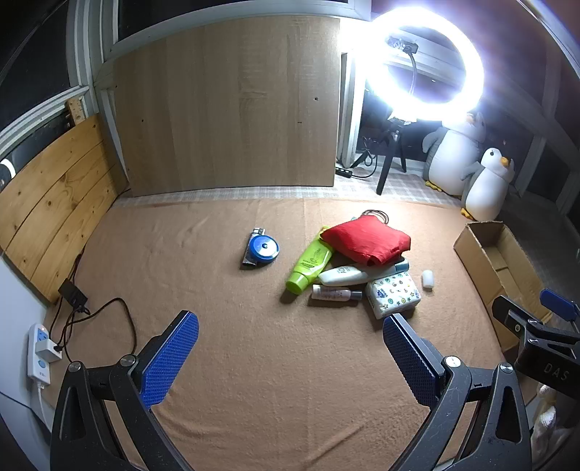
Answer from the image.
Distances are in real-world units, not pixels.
(1) Distance between the spot at pixel column 408, row 291 and the spot at pixel column 411, row 184 please
Solution: 384 mm
(2) Assess if the spot at pixel column 233, row 267 is at a larger distance from the camera than the spot at pixel column 144, row 141. Return a boolean.
Solution: false
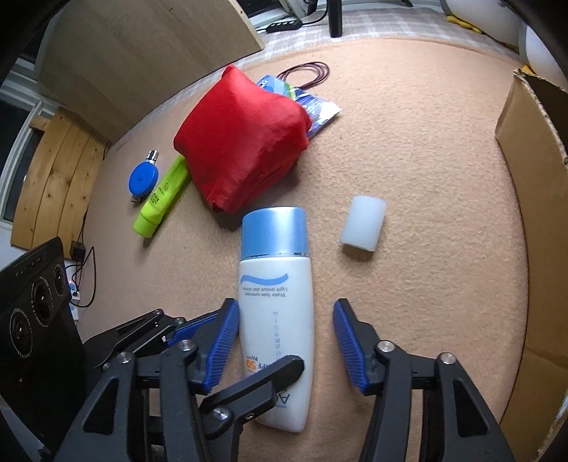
(3) Distance between the spot at pixel column 252, row 75 and the spot at pixel column 446, row 197 please
Solution: 251 mm
(4) Assess if the spot at pixel column 114, row 263 is at a larger distance from the camera than the spot at pixel column 440, row 297. Return a boolean.
Solution: true
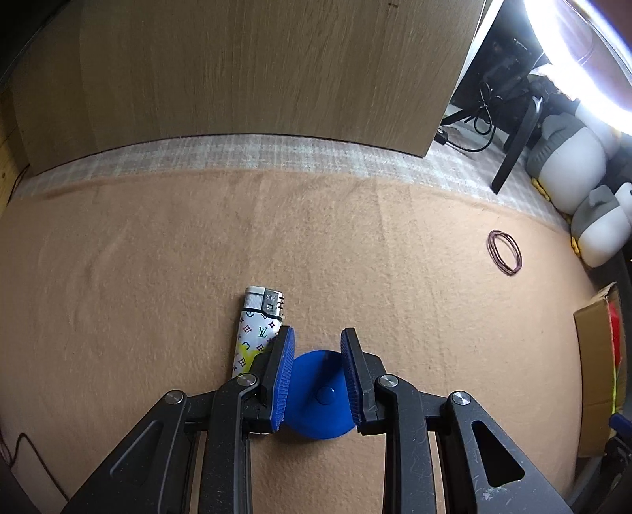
(5) Distance between the spot at pixel column 121, row 324 and the spot at pixel column 164, row 285 please
Solution: 42 mm
(6) Assess if the spot at pixel column 164, row 285 is at a larger distance from the camera than the spot at pixel column 246, row 233. Return a boolean.
Solution: false
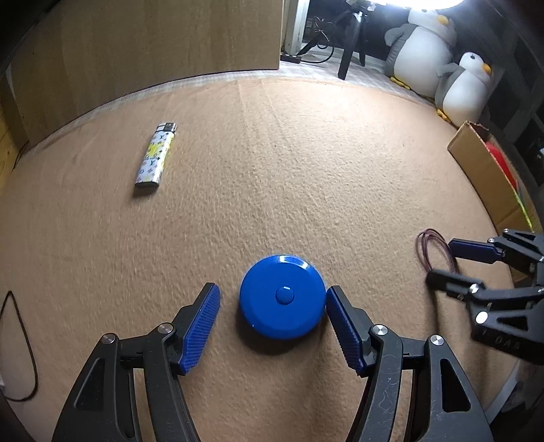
(7) Distance between the spot at pixel column 333, row 141 and the spot at pixel column 275, row 220 please
Solution: 111 mm
(8) Assess if the spot at pixel column 370, row 223 is at a larger distance from the camera than the spot at pixel column 419, row 129. Return a boolean.
Solution: false
